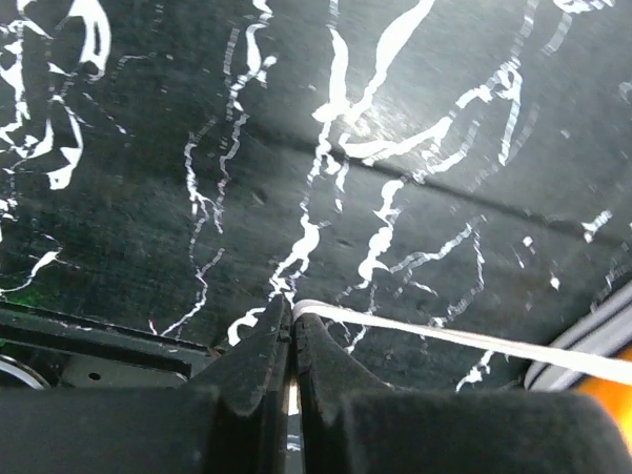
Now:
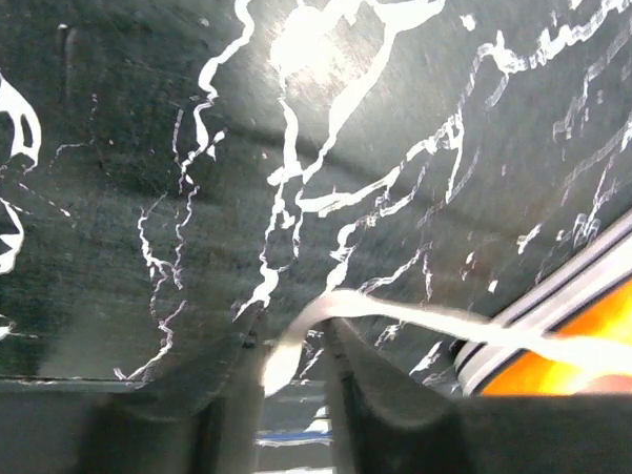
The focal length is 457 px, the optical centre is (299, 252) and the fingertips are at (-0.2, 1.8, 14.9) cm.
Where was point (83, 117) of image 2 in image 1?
[147, 28]
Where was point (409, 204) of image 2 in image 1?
[461, 162]
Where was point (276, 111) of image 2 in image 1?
[326, 39]
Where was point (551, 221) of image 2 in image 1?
[625, 204]
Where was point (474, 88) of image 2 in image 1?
[533, 29]
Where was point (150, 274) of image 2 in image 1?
[193, 211]
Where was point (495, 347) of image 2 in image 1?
[562, 367]
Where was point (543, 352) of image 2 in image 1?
[612, 377]
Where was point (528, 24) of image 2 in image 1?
out of view
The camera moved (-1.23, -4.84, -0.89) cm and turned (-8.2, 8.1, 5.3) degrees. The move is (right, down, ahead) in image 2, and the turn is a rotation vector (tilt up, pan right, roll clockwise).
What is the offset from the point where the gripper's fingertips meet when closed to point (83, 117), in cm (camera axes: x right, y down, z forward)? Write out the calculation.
Match in image 1: (147, 28)
Lens distortion: small
Corrected for the turn = (147, 28) rotated by (8.2, -8.1, -5.3) degrees = (26, -58)
Shift in y = -58 - 117 = -175 px
Pixels from centre = -58 - 252 = -310 px
Depth = (focal length * move down - pixels from centre * move ahead) / shift = (457 * (-4.84) - (-310) * (-0.89)) / (-175) = (-2211.88 - 275.9) / (-175) = -2487.78 / (-175) = 14.2 cm
Right of the camera = (x - centre x) * depth / focal length = (83 - 299) * 14.2 / 457 = -6.7 cm
Down from the camera = (y - centre y) * depth / focal length = (117 - 252) * 14.2 / 457 = -4.2 cm
From the fingertips = (right, down, depth) - fingertips = (-6.7, -4.2, 14.2) - (-0.2, 1.8, 14.9) = (-6.5, -6.0, -0.7) cm
Would the fingertips close on that exact spot? no
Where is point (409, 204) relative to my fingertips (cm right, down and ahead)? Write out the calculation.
Match in image 1: (461, 162)
Lens distortion: small
Corrected for the turn = (461, 162) rotated by (8.2, -8.1, -5.3) degrees = (384, 85)
Shift in y = 85 - 204 = -119 px
Pixels from centre = 85 - 252 = -167 px
Depth = (focal length * move down - pixels from centre * move ahead) / shift = (457 * (-4.84) - (-167) * (-0.89)) / (-119) = (-2211.88 - 148.63) / (-119) = -2360.51 / (-119) = 19.8 cm
Right of the camera = (x - centre x) * depth / focal length = (409 - 299) * 19.8 / 457 = 4.8 cm
Down from the camera = (y - centre y) * depth / focal length = (204 - 252) * 19.8 / 457 = -2.1 cm
From the fingertips = (right, down, depth) - fingertips = (4.8, -2.1, 19.8) - (-0.2, 1.8, 14.9) = (5.0, -3.9, 4.9) cm
Would the fingertips close on that exact spot? no
